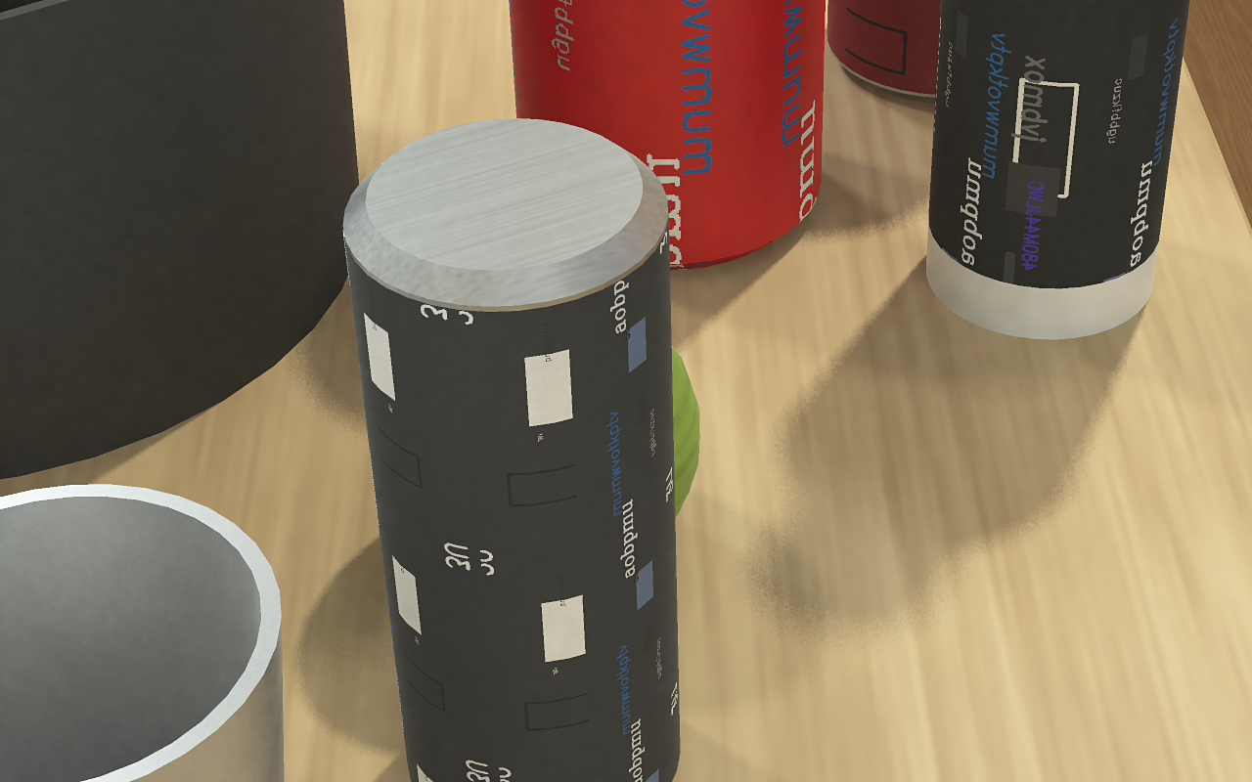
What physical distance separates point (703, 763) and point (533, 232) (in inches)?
5.40

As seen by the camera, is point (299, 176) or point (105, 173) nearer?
point (105, 173)

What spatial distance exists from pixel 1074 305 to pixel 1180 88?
0.12 metres

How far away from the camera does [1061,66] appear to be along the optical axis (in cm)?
53.4

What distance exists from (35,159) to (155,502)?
14.5 cm

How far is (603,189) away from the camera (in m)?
0.39

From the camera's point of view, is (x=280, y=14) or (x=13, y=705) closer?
(x=13, y=705)

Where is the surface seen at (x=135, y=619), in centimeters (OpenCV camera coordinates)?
(-8.1, 3.8, 39.7)

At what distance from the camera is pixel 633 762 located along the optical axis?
1.461 ft

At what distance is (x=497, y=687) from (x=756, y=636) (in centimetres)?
9.1

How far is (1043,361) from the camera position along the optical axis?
57.3 centimetres

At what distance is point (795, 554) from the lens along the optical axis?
0.52 m

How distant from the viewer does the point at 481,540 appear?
1.324ft

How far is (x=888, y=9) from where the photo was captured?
2.135 ft

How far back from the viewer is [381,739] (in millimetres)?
481

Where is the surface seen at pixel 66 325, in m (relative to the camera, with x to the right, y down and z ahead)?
(-0.123, -0.014, 0.530)

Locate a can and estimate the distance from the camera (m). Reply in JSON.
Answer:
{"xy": [522, 450], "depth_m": 0.391}

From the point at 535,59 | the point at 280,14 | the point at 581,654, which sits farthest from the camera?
the point at 535,59
